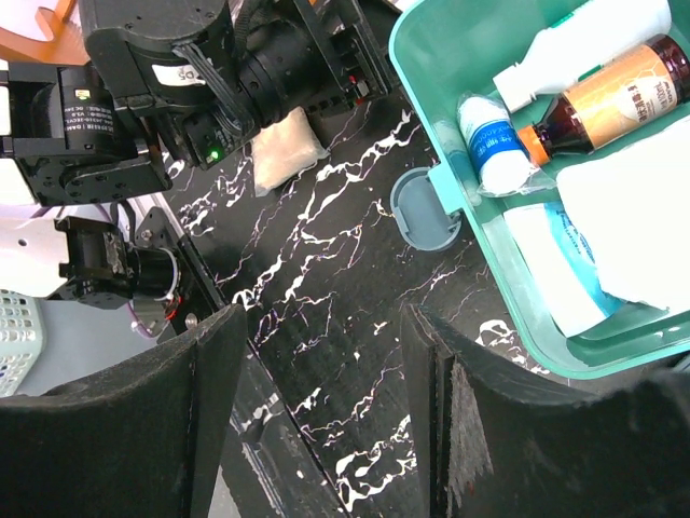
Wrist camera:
Estimate the camera's range to the brown bottle at 604,97. Report lengths in centimetres. Round it.
=> 25 cm.
dist the brown bottle at 604,97 to pixel 37,287, in centimetres? Round it.
=> 48 cm.
depth of pixel 37,287
Report lengths in centimetres. Round it.
=> 39 cm.
In this picture, how far from the camera is pixel 567,503, in centimetres? Round it.
=> 5 cm.
How far is pixel 153,319 from me, looking through this camera, in centimetres? Round it.
=> 55 cm.
From the camera, how far is pixel 78,266, in centimetres? Round it.
=> 40 cm.
From this vantage point, how far off is pixel 291,365, in centimetres? Round it.
=> 42 cm.
Pixel 86,59 and pixel 78,266: distance, in centimetres? Round it.
=> 19 cm.
